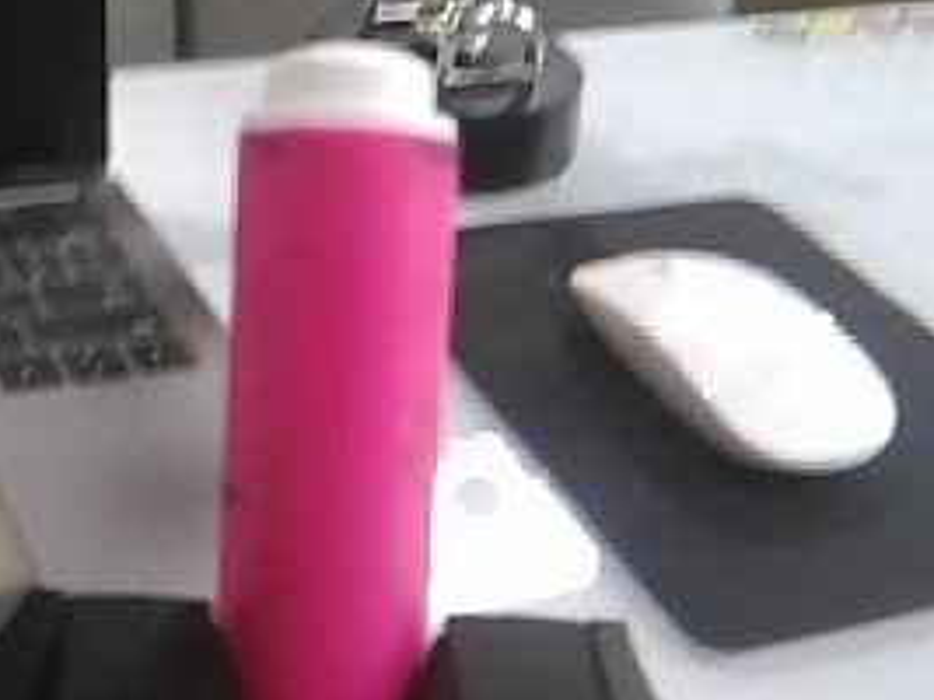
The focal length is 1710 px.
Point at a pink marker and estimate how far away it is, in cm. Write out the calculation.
Location: (344, 243)
Edges: (231, 650), (420, 660)
Apparent size = √((420 - 231)² + (660 - 650)²) = 189 px
Physical size ≈ 1.2 cm
Depth = focal length × physical size / apparent size = 1710 × 1.2 / 189 = 10.9 cm
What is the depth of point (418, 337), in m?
0.106
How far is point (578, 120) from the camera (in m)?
0.676
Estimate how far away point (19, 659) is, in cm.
10.5
